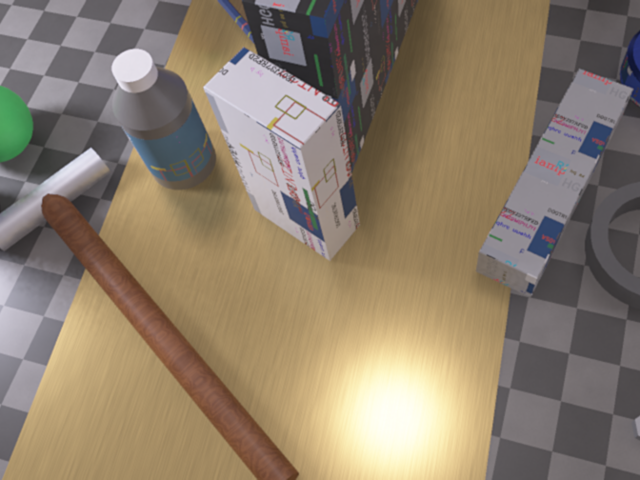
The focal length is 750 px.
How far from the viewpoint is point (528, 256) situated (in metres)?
0.556

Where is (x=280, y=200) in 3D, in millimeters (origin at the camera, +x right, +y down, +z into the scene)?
(-30, -30, 576)

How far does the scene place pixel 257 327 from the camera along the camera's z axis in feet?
1.966

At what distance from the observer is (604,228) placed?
1.885ft

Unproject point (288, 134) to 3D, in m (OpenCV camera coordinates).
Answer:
(-0.020, -0.065, 0.470)

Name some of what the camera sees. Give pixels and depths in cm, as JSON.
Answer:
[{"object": "box", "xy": [552, 183], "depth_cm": 58.0}, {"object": "bottle", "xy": [162, 121], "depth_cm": 58.0}]

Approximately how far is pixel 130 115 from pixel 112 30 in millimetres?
218

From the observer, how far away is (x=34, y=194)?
64.8 cm

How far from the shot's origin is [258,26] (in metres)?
0.506

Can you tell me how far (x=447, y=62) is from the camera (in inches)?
27.19

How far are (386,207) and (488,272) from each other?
0.341ft

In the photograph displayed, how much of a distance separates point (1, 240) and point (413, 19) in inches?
16.53

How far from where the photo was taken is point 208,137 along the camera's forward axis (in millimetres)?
650

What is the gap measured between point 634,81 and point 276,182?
0.323 metres

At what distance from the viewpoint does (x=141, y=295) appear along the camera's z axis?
1.962 feet
